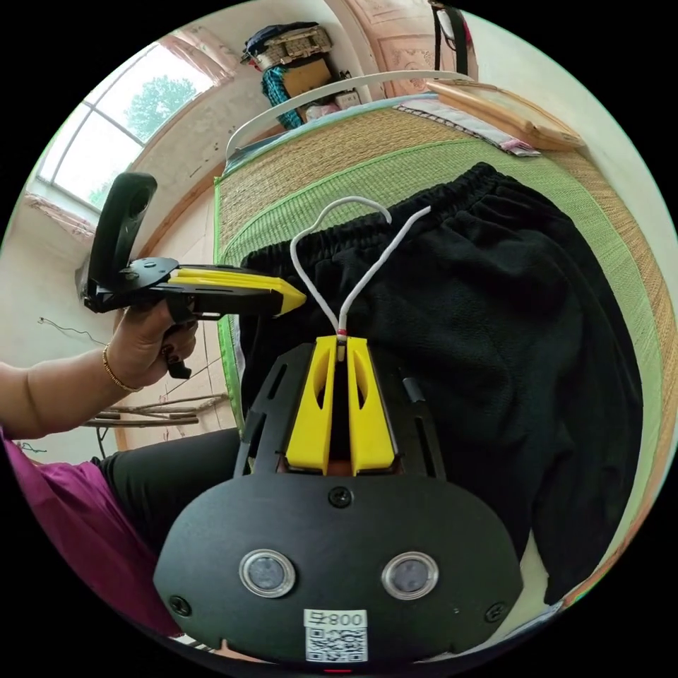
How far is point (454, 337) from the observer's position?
15.1 centimetres

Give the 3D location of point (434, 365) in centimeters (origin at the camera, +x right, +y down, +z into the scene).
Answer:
(7.5, 1.7, 15.2)

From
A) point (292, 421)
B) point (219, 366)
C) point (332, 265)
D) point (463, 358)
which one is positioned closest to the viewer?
point (292, 421)

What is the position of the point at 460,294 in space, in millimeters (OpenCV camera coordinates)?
(106, -45, 159)

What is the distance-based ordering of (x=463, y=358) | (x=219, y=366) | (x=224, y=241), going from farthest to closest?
(x=219, y=366), (x=224, y=241), (x=463, y=358)

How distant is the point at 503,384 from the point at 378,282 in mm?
144

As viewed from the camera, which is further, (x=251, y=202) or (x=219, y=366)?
(x=219, y=366)

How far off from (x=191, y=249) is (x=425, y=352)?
6.785 feet

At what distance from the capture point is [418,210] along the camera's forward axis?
177 millimetres

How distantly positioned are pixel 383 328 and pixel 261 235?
247mm

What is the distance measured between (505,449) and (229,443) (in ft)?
1.02

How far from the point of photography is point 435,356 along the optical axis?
0.489 ft

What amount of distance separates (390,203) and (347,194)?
0.07 meters

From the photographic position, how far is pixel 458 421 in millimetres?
138

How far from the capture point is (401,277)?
17.3 cm

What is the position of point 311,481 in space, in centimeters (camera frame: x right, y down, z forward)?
(-0.9, 3.8, 4.8)

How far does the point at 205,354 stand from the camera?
3.299 ft

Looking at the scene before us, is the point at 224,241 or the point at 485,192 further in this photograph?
the point at 224,241

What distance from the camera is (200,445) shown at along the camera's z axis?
0.694 feet

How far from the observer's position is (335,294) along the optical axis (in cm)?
18.7

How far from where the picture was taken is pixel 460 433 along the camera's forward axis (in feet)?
0.44

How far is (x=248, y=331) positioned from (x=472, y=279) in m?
0.23
